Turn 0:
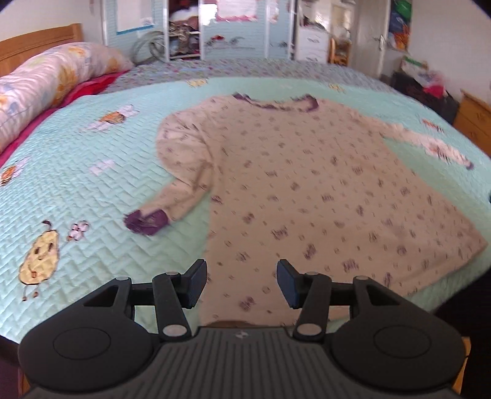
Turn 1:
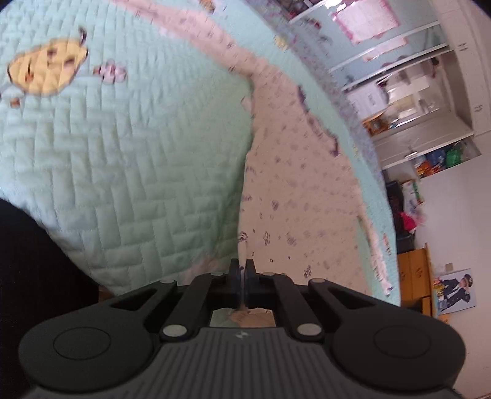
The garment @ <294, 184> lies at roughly 351mm from the camera.
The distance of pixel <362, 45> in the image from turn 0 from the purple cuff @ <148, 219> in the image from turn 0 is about 3453mm.
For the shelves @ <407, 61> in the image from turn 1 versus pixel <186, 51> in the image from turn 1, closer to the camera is pixel <186, 51> in the image from turn 1.
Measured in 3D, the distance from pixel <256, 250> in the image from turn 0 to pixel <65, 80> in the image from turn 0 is 965mm.
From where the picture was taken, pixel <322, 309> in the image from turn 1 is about 74mm away.
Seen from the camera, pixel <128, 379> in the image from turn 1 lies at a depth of 37mm.
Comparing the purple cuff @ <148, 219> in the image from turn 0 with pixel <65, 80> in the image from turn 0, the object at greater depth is pixel <65, 80> in the image from turn 0.
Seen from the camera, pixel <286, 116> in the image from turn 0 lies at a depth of 480mm.
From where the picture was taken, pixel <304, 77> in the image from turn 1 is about 693mm away.
